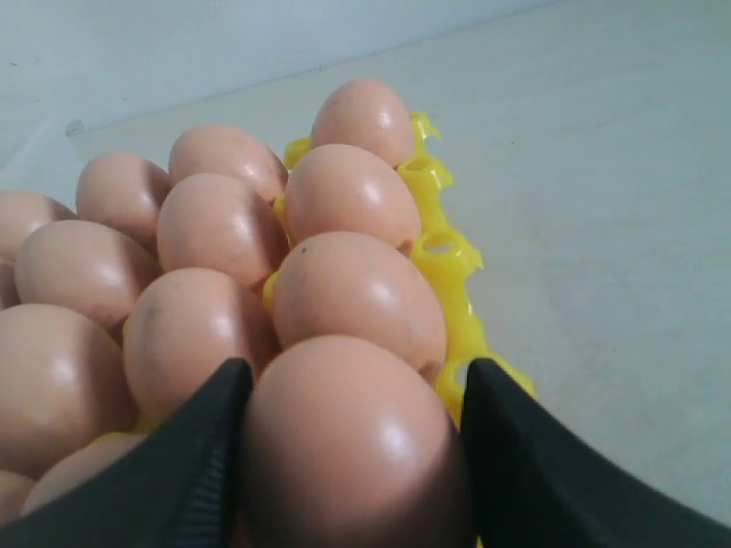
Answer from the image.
Aiming the tool tip at the tray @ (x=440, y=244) without moving forward requires 2.3 cm to the right and 1.8 cm up.
The distance separating the front-corner egg from the fingertips is 3.3 cm.
The tray lies at roughly 15.9 cm from the camera.
